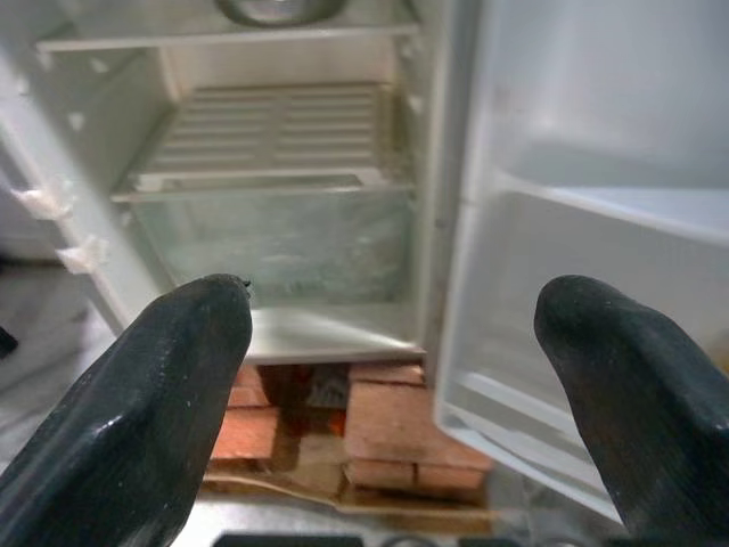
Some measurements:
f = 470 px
Input: Length of the frosted crisper drawer at <335, 247> (longest side)?
(1) 0.710 metres
(2) 0.346 metres
Output: (2) 0.346 metres
